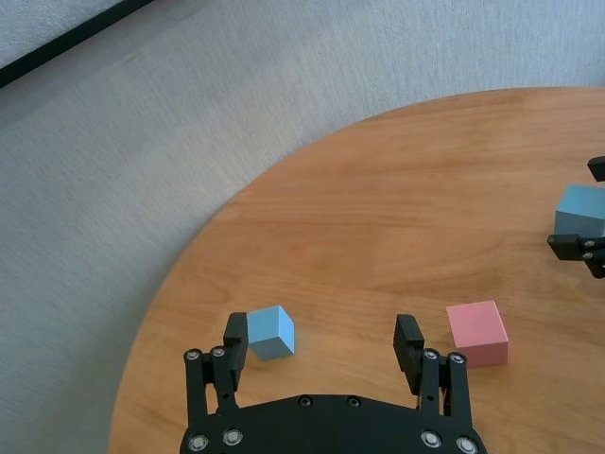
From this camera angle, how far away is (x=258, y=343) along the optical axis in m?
0.292

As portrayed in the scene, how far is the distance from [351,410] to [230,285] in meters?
0.295

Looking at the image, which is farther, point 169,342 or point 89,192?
point 89,192

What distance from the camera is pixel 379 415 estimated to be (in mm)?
108

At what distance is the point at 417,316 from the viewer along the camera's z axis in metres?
0.286

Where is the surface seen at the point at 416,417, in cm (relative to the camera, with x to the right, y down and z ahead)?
(3.4, 5.4, 10.7)

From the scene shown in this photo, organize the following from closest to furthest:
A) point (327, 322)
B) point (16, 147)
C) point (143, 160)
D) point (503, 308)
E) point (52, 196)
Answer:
point (503, 308)
point (327, 322)
point (16, 147)
point (52, 196)
point (143, 160)

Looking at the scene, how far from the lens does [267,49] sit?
460 millimetres

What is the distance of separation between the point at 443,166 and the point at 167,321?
0.334 m

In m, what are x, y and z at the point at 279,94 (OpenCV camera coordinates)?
(-0.025, -0.182, 0.494)

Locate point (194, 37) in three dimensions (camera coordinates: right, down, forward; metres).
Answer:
(-0.115, -0.215, 0.409)

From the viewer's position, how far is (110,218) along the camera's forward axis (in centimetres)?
43.5

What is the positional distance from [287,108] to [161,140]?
17.6 cm

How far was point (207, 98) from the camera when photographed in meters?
0.444

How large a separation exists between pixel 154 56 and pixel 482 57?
0.601 meters

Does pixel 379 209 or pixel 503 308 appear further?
pixel 379 209

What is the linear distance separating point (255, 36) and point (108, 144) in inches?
8.46

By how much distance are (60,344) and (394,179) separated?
453mm

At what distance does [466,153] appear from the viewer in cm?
39.1

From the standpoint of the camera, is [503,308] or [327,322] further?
[327,322]

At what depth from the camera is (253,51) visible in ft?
1.482

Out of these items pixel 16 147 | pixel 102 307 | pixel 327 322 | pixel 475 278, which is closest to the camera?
pixel 475 278

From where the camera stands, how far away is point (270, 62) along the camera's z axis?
0.470 m
